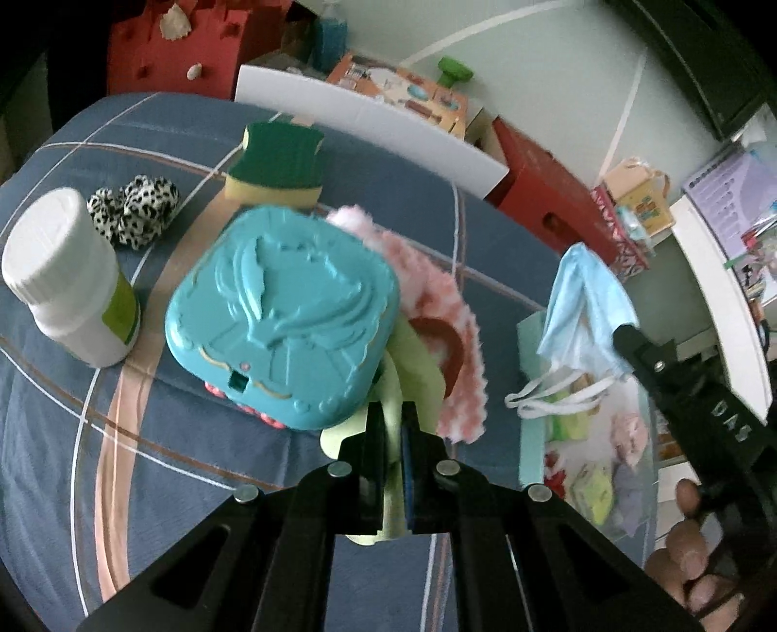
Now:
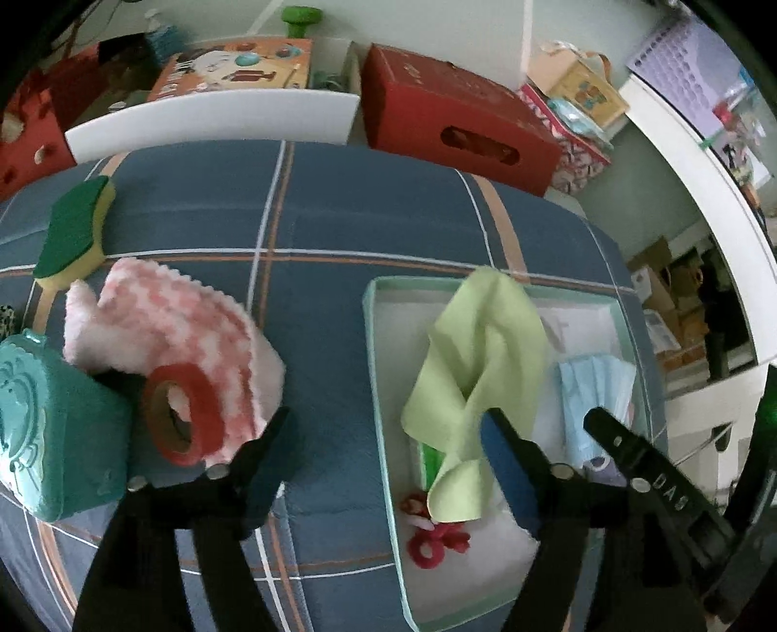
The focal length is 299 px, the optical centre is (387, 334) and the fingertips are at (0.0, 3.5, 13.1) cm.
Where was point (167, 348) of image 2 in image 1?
[429, 304]
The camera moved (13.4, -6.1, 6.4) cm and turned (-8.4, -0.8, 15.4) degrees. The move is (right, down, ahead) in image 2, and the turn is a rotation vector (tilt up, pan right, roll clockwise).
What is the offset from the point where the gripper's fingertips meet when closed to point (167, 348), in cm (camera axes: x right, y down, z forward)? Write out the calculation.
Same point in image 1: (429, 304)
Lens distortion: too large to triangulate
Depth ≈ 12.4 cm
Right of the camera ≈ -11.4 cm
Down from the camera ≈ 0.7 cm
Offset = (right, down, depth) - fingertips = (-11.4, 0.7, 12.4) - (0.0, 3.5, 13.1) = (-11.4, -2.8, -0.7) cm
Would closing now pinch that exact spot? no
